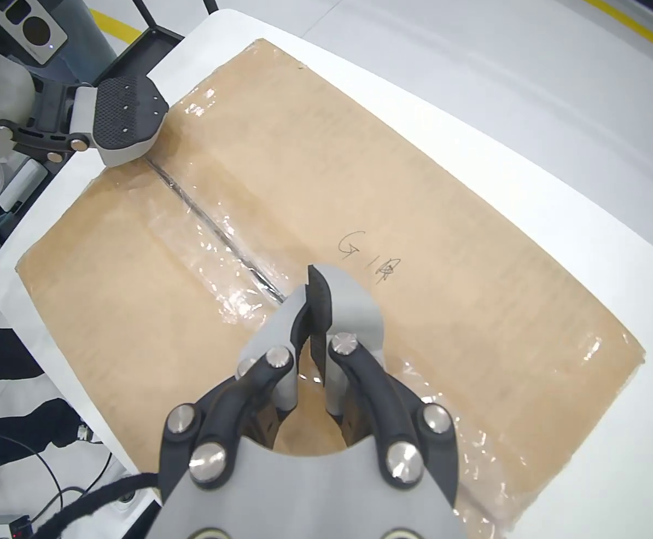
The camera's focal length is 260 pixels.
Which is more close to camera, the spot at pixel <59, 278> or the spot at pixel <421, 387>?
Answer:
The spot at pixel <421, 387>.
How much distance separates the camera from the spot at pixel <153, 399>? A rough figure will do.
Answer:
14cm.
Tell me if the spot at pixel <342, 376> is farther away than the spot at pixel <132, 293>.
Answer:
No.
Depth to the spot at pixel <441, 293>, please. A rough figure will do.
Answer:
14cm.
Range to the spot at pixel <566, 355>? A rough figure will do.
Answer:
13cm.
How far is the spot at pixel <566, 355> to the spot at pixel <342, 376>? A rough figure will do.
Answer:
13cm.
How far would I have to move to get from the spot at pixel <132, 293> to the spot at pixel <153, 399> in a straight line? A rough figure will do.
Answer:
6cm.
